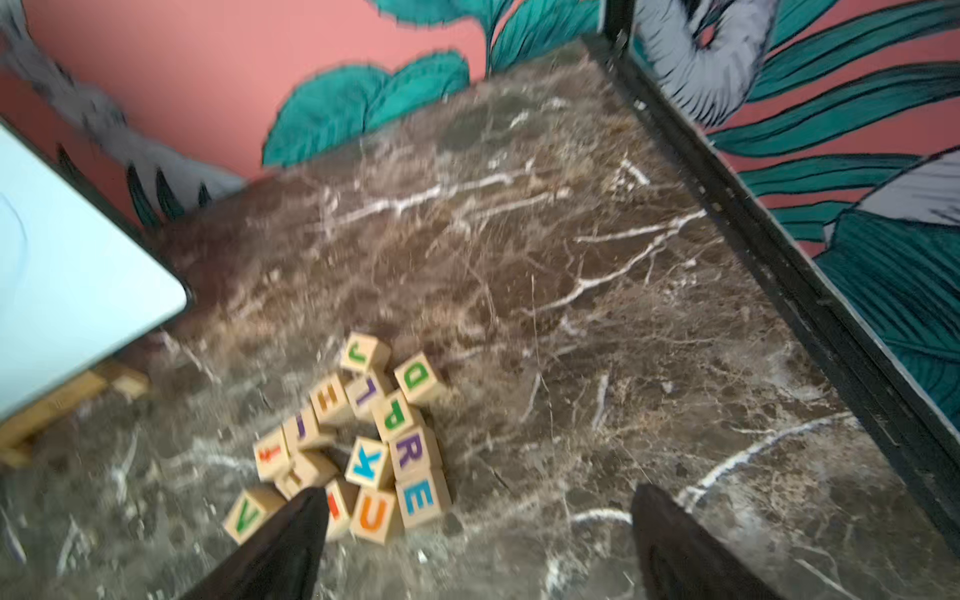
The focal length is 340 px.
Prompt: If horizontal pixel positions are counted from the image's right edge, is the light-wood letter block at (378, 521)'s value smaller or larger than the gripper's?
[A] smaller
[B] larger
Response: [B]

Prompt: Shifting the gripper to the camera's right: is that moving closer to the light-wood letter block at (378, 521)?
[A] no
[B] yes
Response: [A]

